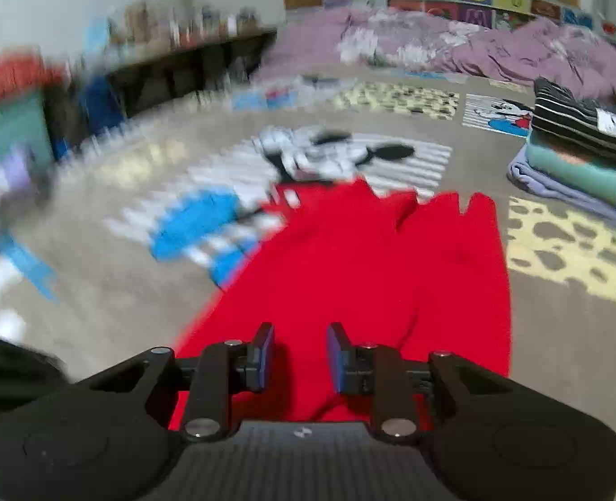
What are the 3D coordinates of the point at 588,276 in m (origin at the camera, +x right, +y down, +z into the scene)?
(0.239, 0.021, 0.211)

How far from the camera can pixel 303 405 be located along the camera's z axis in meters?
0.130

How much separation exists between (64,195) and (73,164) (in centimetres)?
19.3

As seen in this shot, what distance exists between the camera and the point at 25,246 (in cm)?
31.2

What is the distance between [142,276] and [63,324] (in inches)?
3.17

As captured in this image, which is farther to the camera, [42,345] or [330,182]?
[330,182]

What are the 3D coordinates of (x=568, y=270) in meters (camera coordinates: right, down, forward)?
(0.220, 0.016, 0.220)

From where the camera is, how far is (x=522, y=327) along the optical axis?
0.186m

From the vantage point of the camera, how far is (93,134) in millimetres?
1020

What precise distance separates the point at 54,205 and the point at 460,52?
4.312 feet

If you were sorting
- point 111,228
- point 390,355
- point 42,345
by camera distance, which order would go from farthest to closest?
point 111,228 → point 42,345 → point 390,355

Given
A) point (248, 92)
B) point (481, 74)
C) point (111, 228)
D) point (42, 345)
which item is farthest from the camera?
point (481, 74)

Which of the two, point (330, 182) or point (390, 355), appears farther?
point (330, 182)

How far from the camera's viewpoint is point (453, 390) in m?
0.066

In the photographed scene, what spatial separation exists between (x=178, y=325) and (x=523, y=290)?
9.75 inches

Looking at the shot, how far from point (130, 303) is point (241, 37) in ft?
6.426

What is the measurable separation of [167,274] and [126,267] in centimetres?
4.8

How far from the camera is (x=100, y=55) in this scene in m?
1.089

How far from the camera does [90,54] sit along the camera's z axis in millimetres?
1071

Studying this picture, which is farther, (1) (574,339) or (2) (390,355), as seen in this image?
(1) (574,339)

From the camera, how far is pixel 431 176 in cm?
35.2

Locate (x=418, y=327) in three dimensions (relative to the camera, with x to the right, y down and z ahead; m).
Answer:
(0.061, 0.042, 0.174)

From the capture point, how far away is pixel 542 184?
312 mm
